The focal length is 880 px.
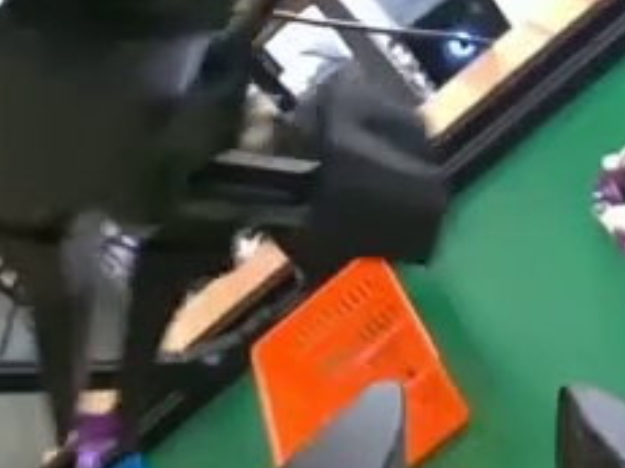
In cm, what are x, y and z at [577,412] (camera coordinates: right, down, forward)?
(2.9, 2.0, 9.4)

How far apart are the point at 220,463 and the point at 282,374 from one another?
10.6cm

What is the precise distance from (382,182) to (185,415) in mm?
527

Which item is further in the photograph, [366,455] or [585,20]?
[585,20]

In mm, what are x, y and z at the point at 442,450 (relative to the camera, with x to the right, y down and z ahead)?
(76, 126, 500)

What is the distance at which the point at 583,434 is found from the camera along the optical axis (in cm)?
9.0

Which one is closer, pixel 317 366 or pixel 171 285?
pixel 171 285

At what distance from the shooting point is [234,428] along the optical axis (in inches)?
26.60

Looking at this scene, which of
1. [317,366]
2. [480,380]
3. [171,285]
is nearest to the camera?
[171,285]

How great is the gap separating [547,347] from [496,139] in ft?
0.747

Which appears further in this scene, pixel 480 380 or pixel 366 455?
pixel 480 380

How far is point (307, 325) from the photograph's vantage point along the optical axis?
60.7cm

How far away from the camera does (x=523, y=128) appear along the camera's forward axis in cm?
67.9

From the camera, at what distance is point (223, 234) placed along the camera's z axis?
0.252 m

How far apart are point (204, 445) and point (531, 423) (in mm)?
306

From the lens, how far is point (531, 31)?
78.3 cm

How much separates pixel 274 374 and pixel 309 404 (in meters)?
0.031

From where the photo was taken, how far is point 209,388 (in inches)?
28.46

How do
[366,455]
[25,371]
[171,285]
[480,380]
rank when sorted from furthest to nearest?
[25,371] → [480,380] → [171,285] → [366,455]

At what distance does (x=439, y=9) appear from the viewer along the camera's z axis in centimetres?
215.7

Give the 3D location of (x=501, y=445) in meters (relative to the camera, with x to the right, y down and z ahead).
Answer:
(0.104, 0.116, 0.469)

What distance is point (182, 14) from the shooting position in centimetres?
21.2

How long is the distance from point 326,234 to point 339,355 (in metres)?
0.376
